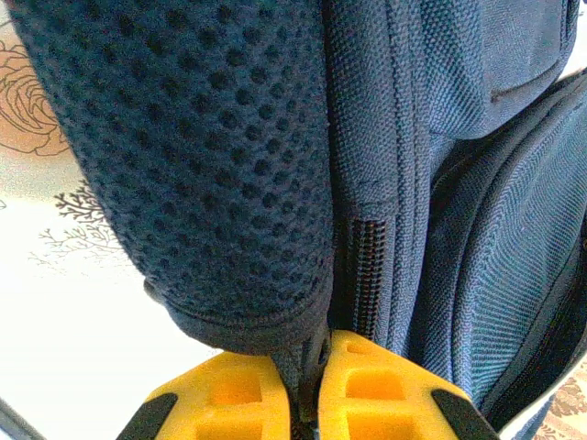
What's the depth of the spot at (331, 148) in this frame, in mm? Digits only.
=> 72
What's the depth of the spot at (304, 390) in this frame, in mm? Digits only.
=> 71
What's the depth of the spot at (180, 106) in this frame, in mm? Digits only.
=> 47
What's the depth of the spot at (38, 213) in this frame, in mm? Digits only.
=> 100
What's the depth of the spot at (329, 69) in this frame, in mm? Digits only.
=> 66
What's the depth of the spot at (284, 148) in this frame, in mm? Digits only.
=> 56
